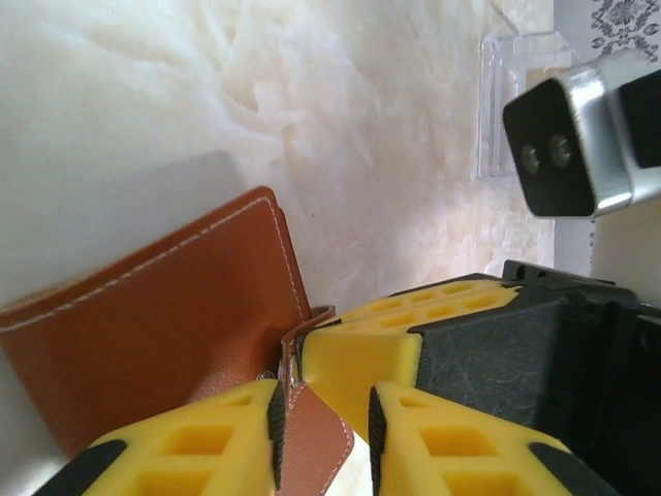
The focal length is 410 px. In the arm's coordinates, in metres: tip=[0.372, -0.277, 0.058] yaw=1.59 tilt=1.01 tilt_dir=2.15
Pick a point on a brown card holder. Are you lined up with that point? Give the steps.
Brown card holder: pixel (182, 322)
Where the gripper would land if lowered vertically: (217, 370)
Error right in the picture ≈ -0.012 m
Error up in the picture ≈ 0.015 m
Picture right, in the arm's axes = (cos(yaw), sin(yaw)) = (cos(1.59), sin(1.59)) = (-0.019, 1.000)
Picture up, in the arm's axes = (-sin(yaw), cos(yaw)) = (-1.000, -0.019)
Move = error right × picture right + error up × picture up = -0.012 × (-0.019, 1.000) + 0.015 × (-1.000, -0.019) = (-0.015, -0.012) m
Target = tip + move = (0.372, -0.277) + (-0.015, -0.012) = (0.357, -0.289) m
Distance to move = √((-0.015)² + (-0.012)²) = 0.019 m
Lined up (within 0.02 m)? 0.019 < 0.02, so yes
